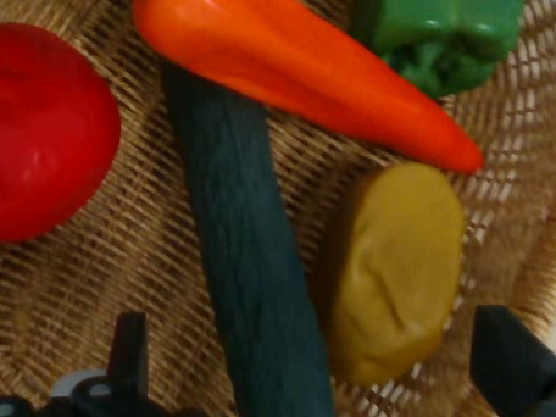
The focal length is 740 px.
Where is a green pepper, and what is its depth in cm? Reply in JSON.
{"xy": [437, 15], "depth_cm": 29.7}
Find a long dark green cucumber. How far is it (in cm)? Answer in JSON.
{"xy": [266, 316], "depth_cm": 25.1}
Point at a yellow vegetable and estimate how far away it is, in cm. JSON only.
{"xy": [388, 267], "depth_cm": 27.6}
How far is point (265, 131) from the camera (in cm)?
29.2
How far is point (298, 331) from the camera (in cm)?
24.9
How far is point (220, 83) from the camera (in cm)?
29.2
